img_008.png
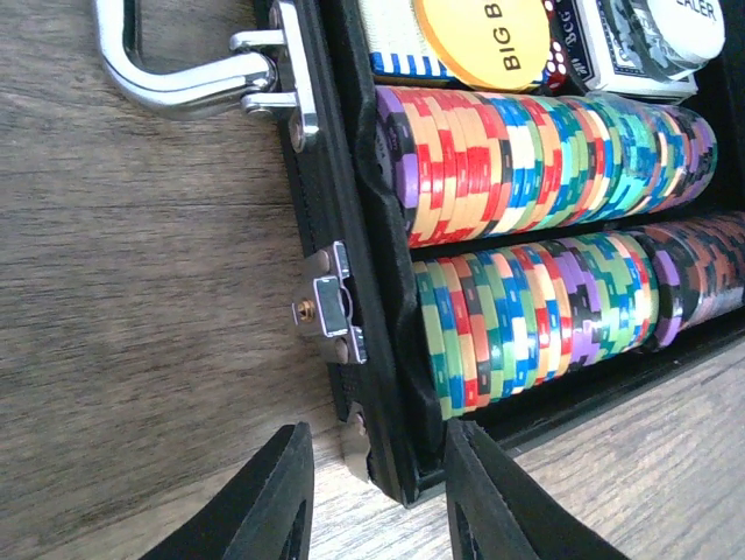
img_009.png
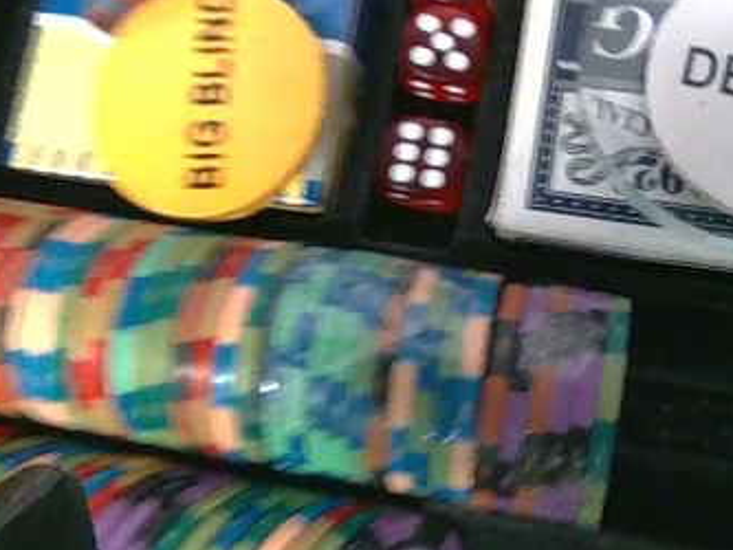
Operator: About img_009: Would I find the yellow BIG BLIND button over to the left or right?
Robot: left
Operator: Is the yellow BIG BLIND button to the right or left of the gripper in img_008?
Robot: right
